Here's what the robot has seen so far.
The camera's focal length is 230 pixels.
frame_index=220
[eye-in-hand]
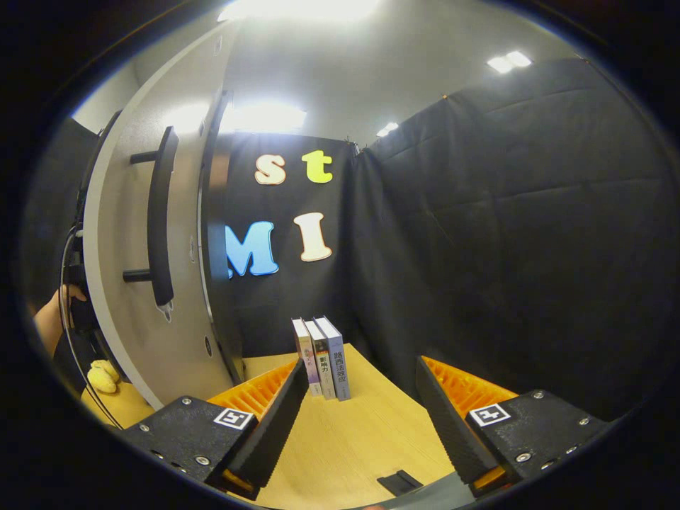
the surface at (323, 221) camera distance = 1156 mm
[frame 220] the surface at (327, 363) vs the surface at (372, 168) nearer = the surface at (327, 363)
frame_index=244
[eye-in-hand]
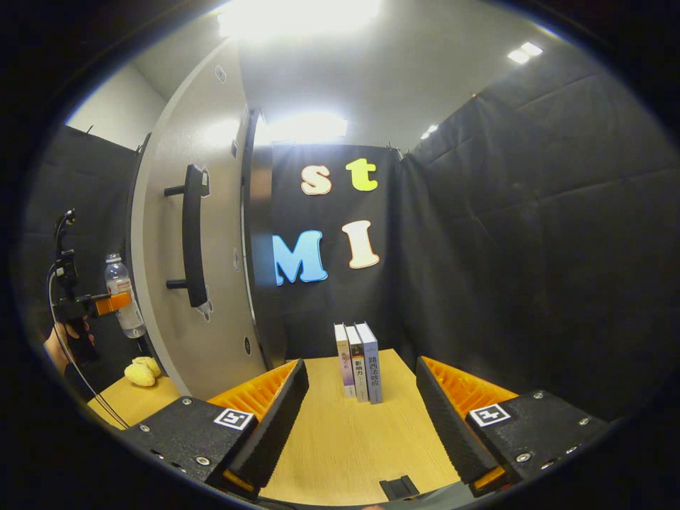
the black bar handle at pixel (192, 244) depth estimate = 176 mm
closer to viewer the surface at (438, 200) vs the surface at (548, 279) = the surface at (548, 279)
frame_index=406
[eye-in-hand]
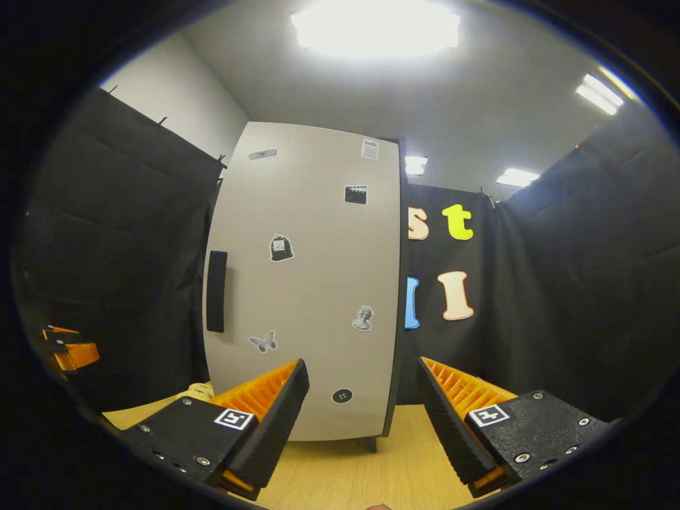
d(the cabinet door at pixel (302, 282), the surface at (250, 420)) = 293 mm
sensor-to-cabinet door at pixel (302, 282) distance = 354 mm
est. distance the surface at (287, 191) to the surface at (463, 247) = 1056 mm
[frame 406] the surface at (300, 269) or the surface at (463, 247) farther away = the surface at (463, 247)
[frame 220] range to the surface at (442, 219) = 773 mm
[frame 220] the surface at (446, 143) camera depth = 733 mm
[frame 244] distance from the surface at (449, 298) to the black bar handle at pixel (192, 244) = 910 mm
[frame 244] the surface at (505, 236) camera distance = 596 mm
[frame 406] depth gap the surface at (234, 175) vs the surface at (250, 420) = 296 mm
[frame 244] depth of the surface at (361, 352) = 518 mm
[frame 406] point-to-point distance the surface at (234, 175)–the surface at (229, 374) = 395 mm
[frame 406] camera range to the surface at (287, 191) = 365 mm
